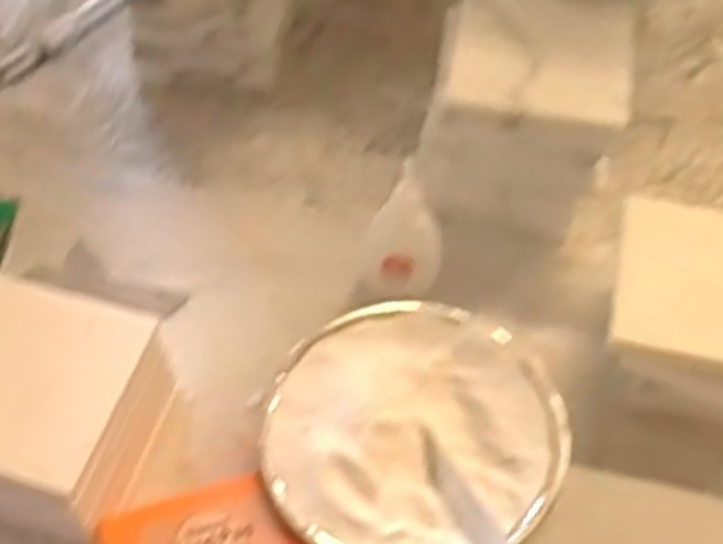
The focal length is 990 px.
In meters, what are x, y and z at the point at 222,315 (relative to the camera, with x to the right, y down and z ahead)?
(-0.082, 0.026, 0.587)

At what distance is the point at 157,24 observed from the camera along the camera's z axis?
0.672m

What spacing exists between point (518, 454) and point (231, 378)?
0.165m

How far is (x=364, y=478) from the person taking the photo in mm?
479

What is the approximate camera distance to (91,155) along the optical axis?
0.671 metres

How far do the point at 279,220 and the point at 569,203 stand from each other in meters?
0.182

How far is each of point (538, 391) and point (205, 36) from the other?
13.28 inches

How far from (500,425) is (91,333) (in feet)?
0.696

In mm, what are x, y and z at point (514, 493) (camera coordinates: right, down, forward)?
(75, 109, 487)

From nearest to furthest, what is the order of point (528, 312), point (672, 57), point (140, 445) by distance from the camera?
point (140, 445) < point (528, 312) < point (672, 57)

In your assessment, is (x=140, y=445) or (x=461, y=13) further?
(x=461, y=13)

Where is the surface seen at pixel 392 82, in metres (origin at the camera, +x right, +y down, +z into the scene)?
(0.023, -0.140, 0.744)

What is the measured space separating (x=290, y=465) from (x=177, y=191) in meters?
0.242

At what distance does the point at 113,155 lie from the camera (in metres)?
0.672

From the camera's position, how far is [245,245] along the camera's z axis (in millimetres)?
623

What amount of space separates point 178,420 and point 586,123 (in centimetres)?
27.4

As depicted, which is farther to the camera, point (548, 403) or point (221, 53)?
point (221, 53)

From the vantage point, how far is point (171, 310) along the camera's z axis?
1.919 ft

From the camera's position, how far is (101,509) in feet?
1.584

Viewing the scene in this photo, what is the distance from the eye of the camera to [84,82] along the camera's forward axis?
72.4 cm

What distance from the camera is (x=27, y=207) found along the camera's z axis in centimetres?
63.5

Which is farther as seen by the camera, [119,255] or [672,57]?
[672,57]

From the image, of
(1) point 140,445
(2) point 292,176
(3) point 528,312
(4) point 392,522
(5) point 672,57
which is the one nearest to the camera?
(4) point 392,522
